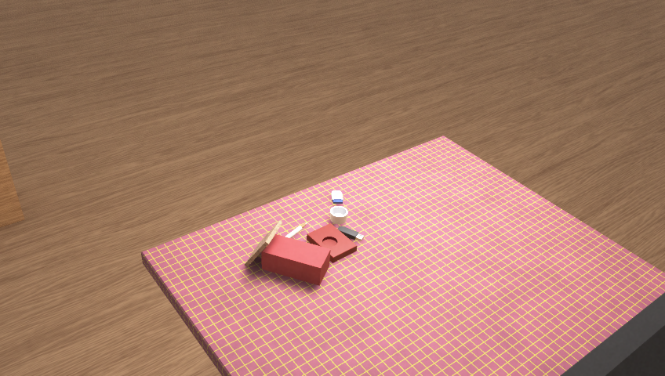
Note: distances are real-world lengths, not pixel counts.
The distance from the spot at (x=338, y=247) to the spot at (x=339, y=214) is 10.4 cm.
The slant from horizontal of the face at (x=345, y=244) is 0°.
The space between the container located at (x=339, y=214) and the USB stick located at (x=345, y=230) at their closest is 1.4 cm.
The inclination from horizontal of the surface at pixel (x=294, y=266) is 90°.
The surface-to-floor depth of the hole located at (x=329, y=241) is 0.7 cm.
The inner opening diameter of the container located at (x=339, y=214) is 2.7 cm.
